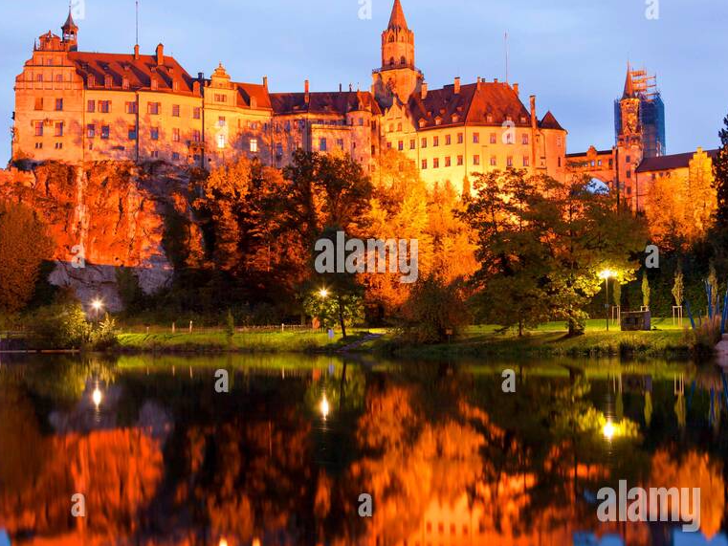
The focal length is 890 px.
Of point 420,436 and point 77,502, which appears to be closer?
point 77,502

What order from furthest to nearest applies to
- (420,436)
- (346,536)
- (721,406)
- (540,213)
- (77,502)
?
(540,213) → (721,406) → (420,436) → (77,502) → (346,536)

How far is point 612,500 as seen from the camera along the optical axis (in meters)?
9.64

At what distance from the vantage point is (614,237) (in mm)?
47050

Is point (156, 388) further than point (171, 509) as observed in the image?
Yes

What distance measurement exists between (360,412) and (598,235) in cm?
3079

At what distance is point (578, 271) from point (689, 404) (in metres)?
27.5

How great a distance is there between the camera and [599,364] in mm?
37521

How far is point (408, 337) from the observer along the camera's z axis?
51835 millimetres

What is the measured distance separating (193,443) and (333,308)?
44.2 m

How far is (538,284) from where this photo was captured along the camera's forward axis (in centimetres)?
4817

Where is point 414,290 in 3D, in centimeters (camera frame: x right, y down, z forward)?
(299, 102, 5236)

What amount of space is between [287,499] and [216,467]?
2.57 metres

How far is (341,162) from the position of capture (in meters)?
78.4

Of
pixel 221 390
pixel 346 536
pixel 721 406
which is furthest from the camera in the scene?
pixel 221 390

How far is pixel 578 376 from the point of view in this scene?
99.7ft

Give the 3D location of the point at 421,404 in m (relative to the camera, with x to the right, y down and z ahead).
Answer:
(1.36, 3.13, 20.98)

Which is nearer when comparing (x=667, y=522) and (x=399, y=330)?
(x=667, y=522)

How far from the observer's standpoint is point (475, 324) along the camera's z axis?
187 feet

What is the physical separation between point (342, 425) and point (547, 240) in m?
33.6

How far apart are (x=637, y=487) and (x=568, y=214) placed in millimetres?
41120

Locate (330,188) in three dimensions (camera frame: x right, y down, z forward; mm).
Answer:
(-2837, -7133, 75847)

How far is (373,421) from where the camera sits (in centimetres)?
1762
